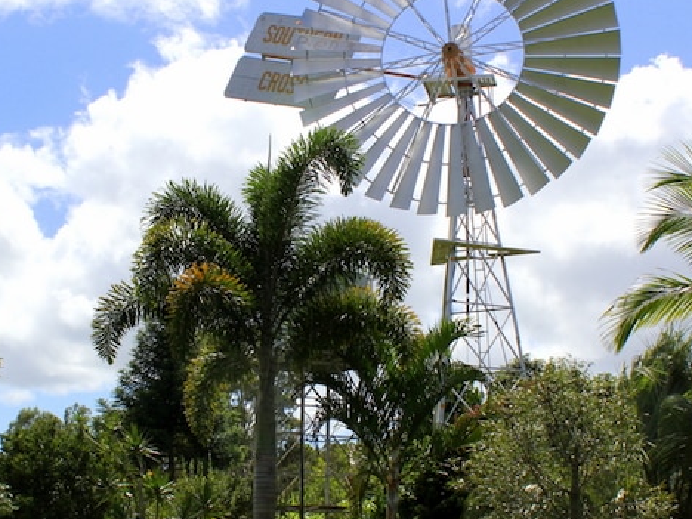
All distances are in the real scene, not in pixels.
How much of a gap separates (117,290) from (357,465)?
28.3 ft

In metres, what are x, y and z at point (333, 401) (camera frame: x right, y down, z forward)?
(-0.23, 2.58, 19.31)

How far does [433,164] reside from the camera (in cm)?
2498

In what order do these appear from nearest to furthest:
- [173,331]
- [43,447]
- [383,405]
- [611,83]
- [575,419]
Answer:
1. [575,419]
2. [173,331]
3. [383,405]
4. [611,83]
5. [43,447]

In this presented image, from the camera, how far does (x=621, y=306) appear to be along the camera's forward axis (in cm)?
1304

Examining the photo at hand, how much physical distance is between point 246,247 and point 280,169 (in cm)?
139

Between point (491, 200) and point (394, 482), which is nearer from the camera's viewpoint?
point (394, 482)

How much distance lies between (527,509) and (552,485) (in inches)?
18.0

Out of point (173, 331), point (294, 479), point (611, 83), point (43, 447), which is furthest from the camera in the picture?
point (294, 479)

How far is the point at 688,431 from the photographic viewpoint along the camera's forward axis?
1544cm

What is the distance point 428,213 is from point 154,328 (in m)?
19.2

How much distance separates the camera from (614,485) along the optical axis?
1240cm

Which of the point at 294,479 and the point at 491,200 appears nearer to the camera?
the point at 491,200

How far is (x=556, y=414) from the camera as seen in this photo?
11.9m

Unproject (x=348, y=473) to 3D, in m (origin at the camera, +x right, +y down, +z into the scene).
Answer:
(0.05, 5.03, 24.93)

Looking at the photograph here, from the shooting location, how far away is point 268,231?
55.0 ft

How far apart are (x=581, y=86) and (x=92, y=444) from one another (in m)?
15.8

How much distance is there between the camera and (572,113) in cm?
2301

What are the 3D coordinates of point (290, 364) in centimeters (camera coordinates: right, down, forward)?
(-87, 165, 1671)

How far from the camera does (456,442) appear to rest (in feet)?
66.6

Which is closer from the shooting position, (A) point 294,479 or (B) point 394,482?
(B) point 394,482

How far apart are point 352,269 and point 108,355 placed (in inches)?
162

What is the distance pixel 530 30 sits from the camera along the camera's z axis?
23114mm
